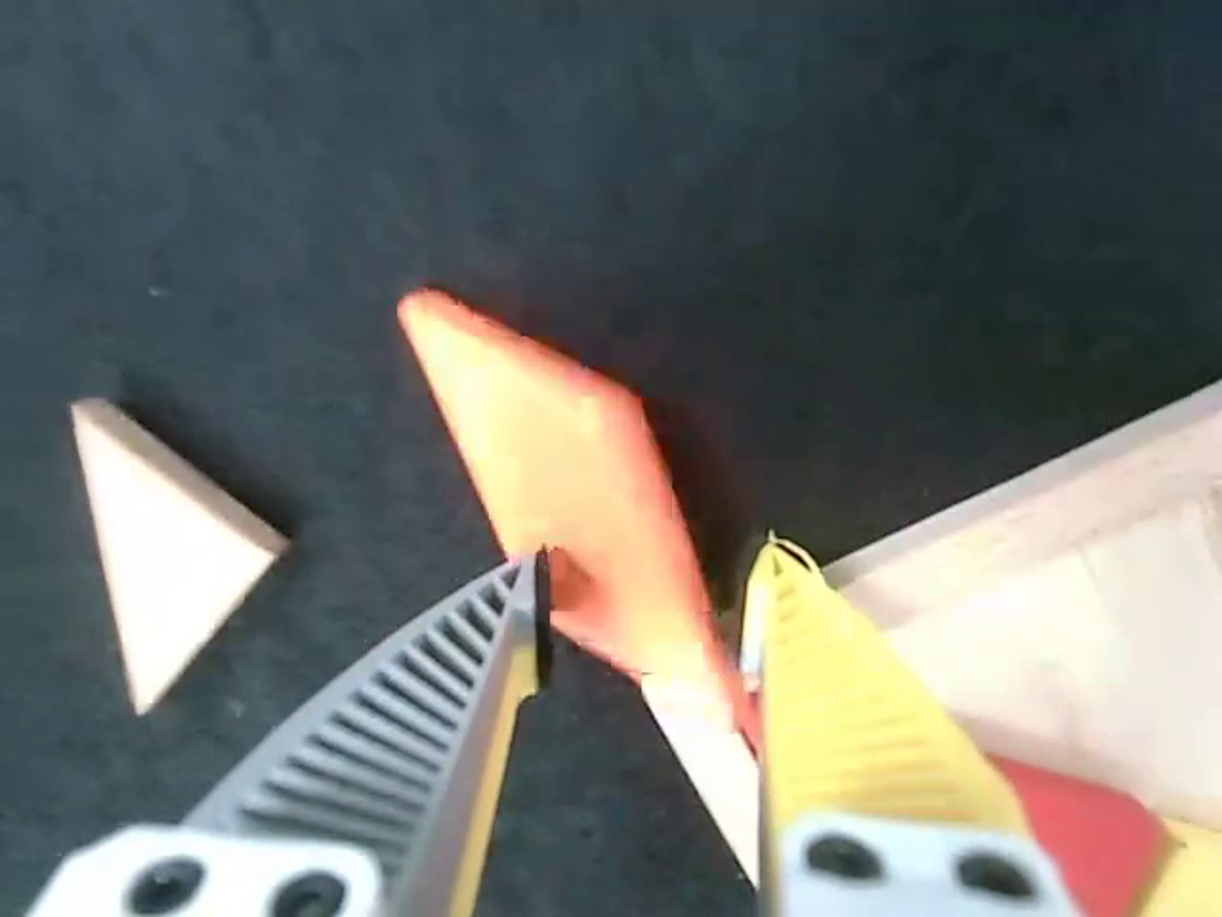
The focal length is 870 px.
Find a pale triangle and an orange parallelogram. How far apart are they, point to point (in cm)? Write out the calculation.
Pale triangle: pixel (163, 545), depth ≈ 12.0 cm
Orange parallelogram: pixel (564, 488), depth ≈ 11.9 cm
Gap in the image plane ≈ 5.6 cm
Depth gap = 12.0 − 11.9 = 0.1 cm
Distance = √(gap in the image plane² + depth gap²) = √(5.6² + 0.1²) = 5.6 cm
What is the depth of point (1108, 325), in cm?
11.6
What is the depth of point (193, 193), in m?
0.12
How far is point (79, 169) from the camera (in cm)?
11.4
